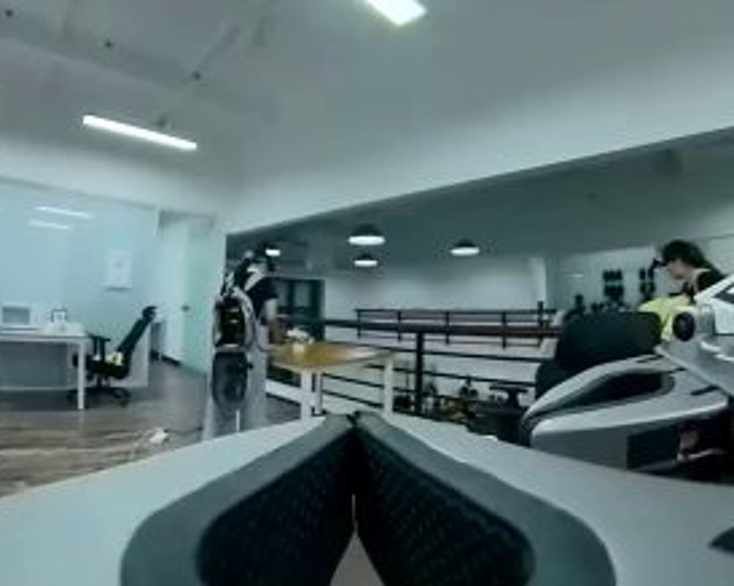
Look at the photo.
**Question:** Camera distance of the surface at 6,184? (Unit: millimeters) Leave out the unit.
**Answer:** 3444

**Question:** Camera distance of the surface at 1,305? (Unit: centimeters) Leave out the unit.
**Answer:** 316.2

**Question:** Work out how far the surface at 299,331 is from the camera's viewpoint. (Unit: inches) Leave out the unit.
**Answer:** 137.1

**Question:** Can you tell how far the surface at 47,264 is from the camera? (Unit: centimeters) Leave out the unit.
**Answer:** 383.1

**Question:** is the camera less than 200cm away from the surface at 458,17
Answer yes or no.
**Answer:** No

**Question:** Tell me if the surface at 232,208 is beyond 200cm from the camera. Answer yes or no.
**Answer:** Yes

